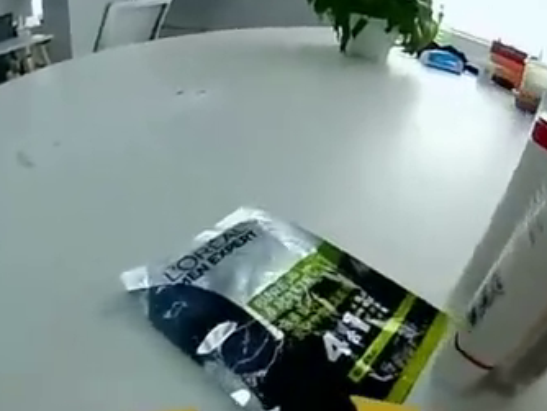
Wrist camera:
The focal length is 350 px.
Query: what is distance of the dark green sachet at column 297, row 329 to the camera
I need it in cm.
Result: That's 16.9 centimetres.
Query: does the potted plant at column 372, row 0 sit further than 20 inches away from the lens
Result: Yes
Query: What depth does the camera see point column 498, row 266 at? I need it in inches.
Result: It's 4.6 inches away.
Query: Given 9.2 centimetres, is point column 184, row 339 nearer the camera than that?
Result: No
